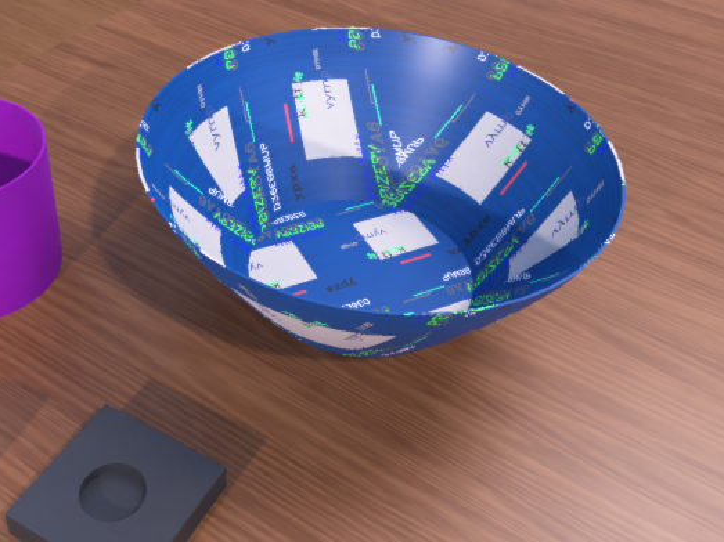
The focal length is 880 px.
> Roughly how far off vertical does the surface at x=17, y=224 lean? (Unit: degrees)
approx. 0°
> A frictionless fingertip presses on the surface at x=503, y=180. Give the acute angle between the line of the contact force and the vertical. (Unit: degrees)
approx. 56°
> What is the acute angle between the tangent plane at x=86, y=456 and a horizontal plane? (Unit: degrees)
approx. 0°
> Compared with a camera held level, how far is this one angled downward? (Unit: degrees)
approx. 43°
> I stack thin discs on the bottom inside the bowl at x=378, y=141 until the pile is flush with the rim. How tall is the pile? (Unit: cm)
approx. 9.1 cm
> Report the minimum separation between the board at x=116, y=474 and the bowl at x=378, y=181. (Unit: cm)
approx. 7.0 cm
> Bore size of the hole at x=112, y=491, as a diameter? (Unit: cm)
approx. 2.9 cm
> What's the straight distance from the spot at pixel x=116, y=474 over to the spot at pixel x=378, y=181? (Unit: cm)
approx. 25.4 cm
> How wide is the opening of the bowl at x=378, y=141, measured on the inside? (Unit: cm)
approx. 24.4 cm
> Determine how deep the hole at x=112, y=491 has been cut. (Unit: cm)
approx. 0.6 cm
